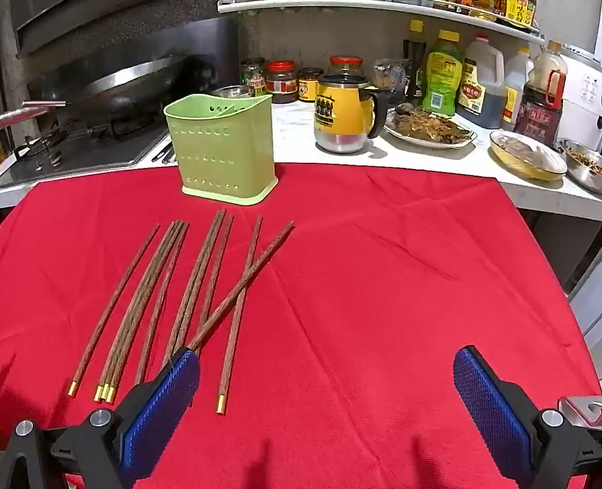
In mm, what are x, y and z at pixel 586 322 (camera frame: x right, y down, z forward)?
(866, 227, 647)

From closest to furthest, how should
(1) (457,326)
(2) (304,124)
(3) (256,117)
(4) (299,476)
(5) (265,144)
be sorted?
(4) (299,476) → (1) (457,326) → (3) (256,117) → (5) (265,144) → (2) (304,124)

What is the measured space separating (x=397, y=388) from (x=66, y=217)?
560 mm

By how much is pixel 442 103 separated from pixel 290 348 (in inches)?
29.83

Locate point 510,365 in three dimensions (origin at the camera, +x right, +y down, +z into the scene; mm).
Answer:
(193, 111, 230)

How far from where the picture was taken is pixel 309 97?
2.575 feet

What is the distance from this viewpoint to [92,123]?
0.637m

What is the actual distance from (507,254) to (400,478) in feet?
0.972

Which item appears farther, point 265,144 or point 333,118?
point 333,118

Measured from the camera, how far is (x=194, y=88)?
2.748ft

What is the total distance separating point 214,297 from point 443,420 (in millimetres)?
241

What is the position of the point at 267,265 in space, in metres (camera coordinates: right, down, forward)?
(-0.036, 0.023, 0.339)

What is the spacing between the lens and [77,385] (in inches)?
8.95

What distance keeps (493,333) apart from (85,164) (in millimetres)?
805

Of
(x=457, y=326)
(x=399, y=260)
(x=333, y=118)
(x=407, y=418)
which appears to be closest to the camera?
(x=407, y=418)

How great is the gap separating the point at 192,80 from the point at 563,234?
3.963 ft

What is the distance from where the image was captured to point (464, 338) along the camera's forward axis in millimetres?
259

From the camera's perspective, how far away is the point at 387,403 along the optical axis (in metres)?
0.221

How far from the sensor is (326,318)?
28.7 cm

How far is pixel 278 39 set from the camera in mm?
731

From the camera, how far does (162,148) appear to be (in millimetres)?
612

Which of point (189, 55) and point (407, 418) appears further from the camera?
point (189, 55)

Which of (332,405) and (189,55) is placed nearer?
(332,405)
